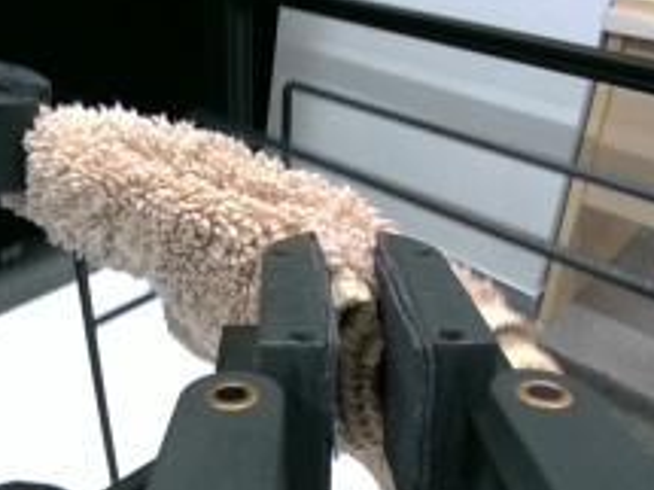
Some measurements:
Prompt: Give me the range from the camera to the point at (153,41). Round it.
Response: Roughly 5 feet

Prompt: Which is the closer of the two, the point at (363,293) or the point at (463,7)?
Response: The point at (363,293)

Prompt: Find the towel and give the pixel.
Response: (177,208)

